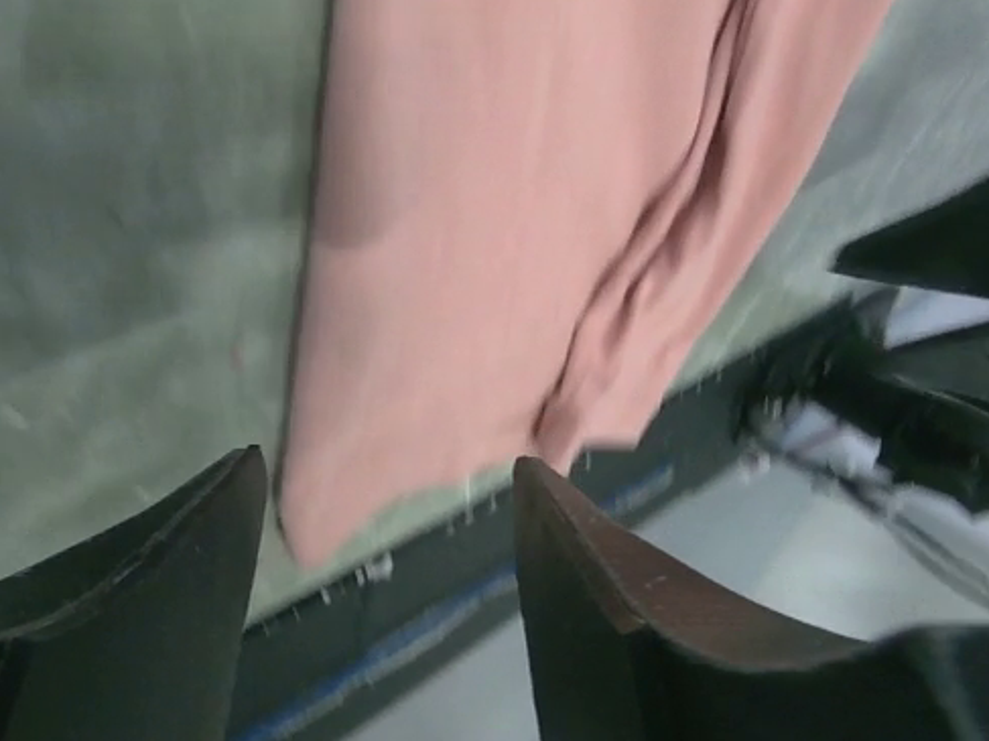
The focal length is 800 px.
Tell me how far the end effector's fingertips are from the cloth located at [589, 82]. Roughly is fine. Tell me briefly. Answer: Looks like 13 cm.
